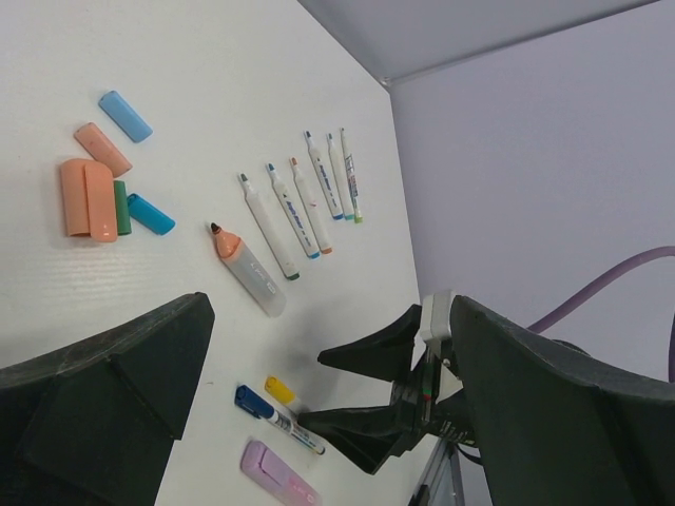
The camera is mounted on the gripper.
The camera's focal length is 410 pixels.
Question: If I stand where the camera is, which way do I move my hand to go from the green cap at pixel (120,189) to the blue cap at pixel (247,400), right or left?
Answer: right

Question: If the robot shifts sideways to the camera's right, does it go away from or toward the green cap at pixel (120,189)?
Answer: away from

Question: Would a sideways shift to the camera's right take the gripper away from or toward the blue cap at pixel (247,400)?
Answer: away from

